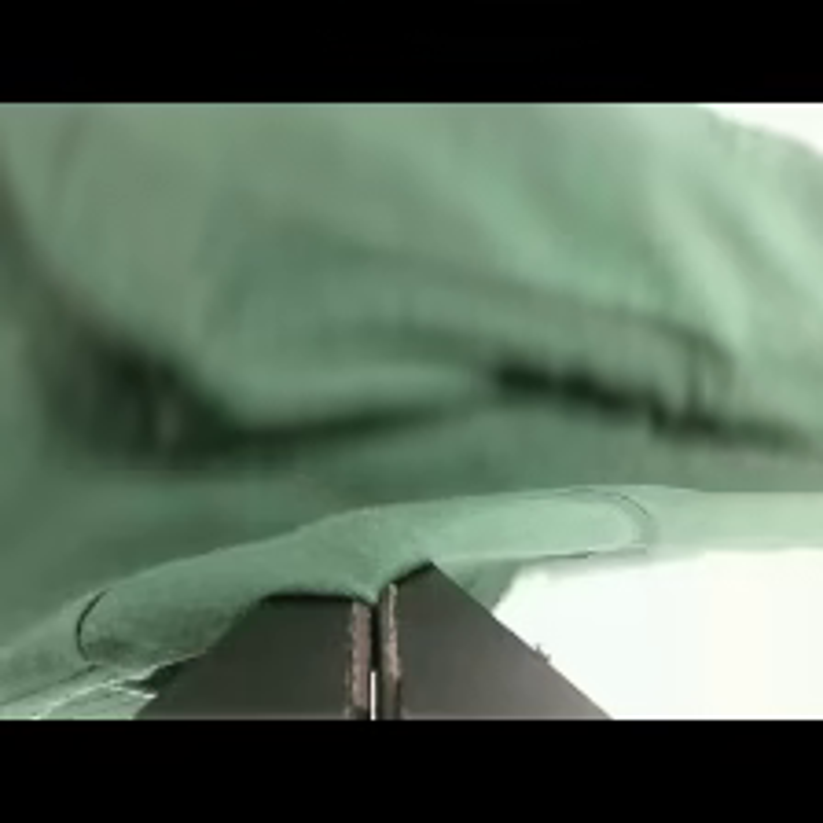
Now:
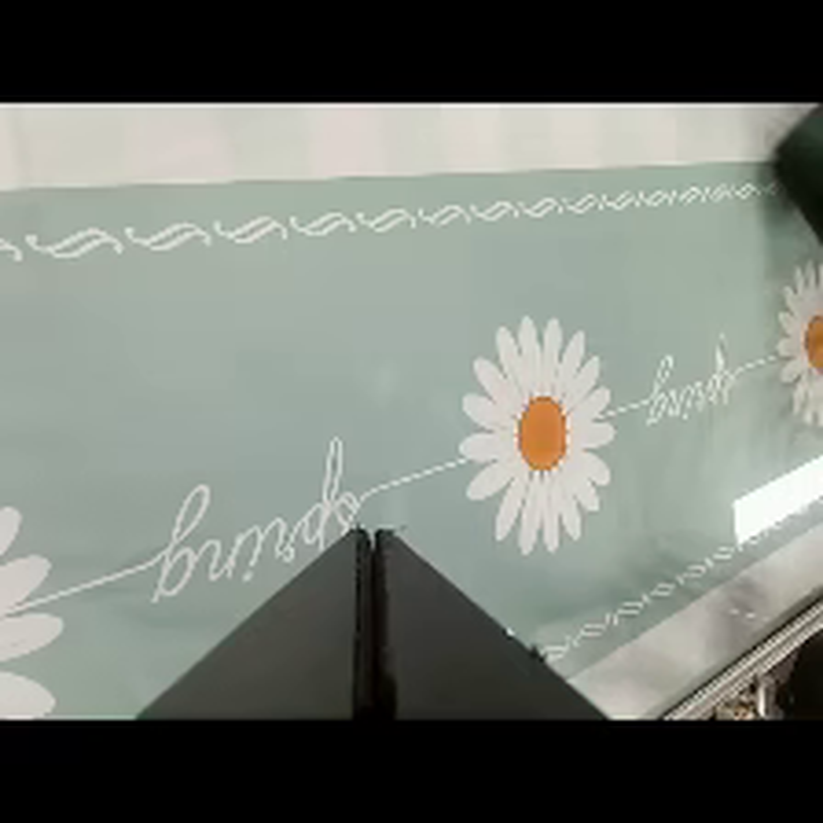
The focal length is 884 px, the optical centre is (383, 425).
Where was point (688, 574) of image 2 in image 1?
out of view
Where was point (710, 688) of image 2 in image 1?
out of view
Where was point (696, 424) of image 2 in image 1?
out of view
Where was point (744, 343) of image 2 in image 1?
out of view
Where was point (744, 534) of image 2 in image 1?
out of view
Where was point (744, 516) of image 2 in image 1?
out of view
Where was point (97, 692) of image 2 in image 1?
out of view
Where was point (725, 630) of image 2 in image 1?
out of view
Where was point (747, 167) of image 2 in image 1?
out of view
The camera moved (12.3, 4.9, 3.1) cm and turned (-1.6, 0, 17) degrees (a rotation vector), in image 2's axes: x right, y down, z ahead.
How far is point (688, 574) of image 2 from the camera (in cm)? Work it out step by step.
Same point in image 1: out of view, so can't triangulate
Depth by eye ≈ 52.9 cm
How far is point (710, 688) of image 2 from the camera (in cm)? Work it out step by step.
Same point in image 1: out of view, so can't triangulate
Depth by eye ≈ 53.9 cm
